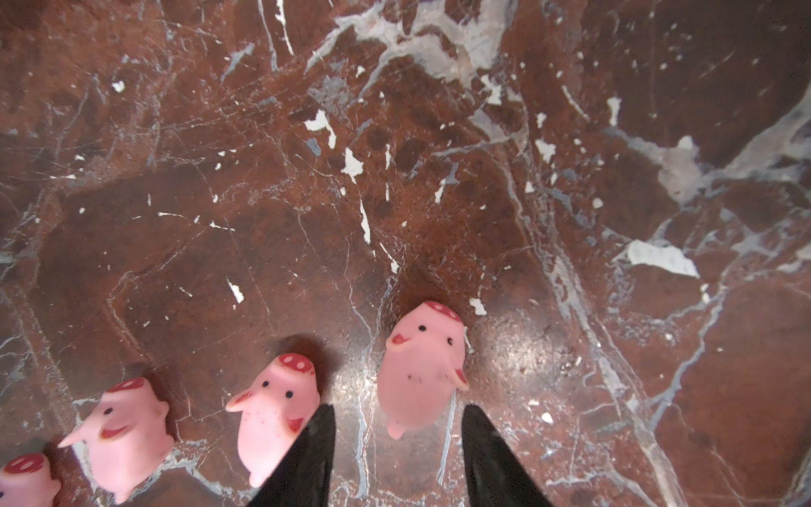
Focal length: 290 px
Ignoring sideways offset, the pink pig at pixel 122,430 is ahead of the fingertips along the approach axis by 2.4cm.
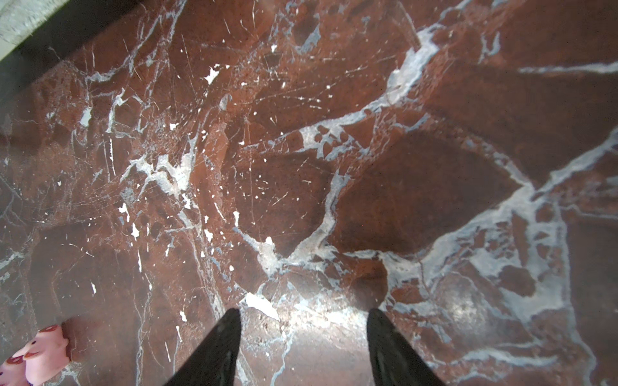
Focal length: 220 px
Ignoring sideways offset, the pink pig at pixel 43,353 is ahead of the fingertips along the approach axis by 6.5cm.
